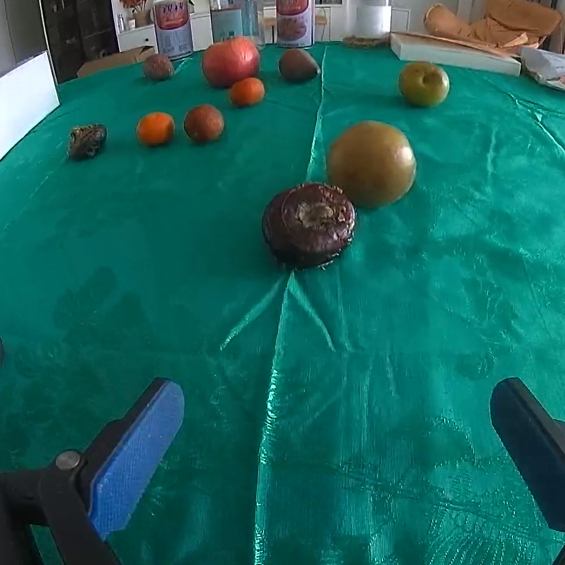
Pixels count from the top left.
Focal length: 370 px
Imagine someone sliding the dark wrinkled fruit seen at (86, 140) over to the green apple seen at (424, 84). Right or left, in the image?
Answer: right
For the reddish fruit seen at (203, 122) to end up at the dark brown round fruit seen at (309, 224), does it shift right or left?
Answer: right
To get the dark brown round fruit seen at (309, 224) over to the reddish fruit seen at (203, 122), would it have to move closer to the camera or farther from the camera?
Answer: farther
